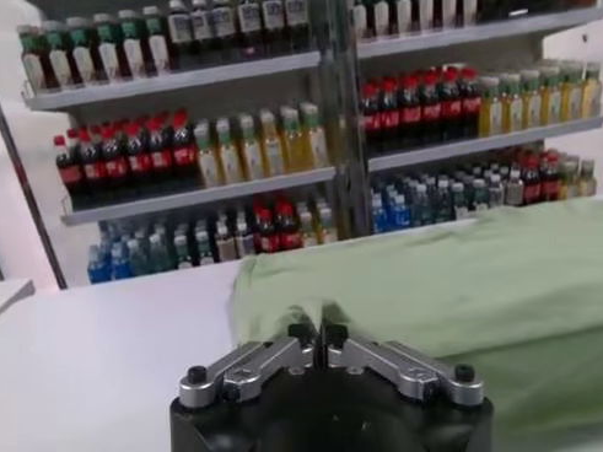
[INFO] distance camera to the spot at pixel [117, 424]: 29 centimetres
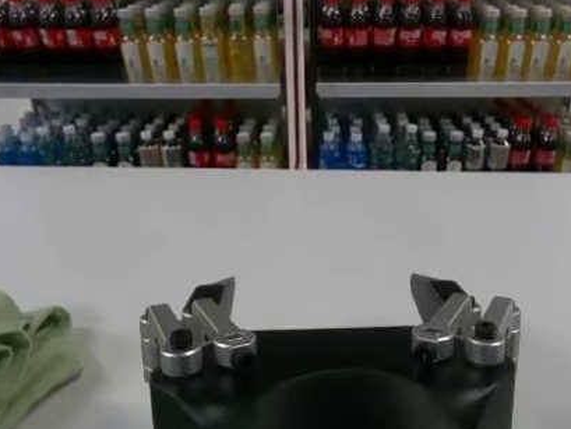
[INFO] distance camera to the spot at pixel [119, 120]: 157 centimetres
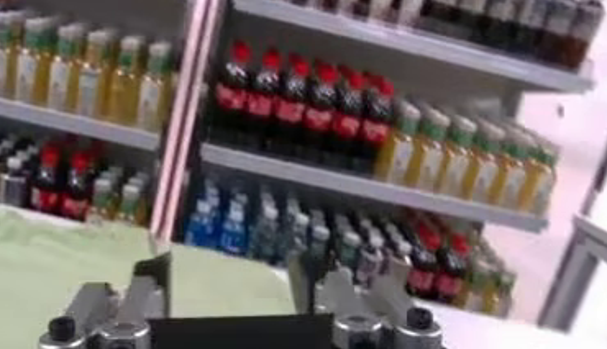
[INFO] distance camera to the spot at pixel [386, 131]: 136 centimetres
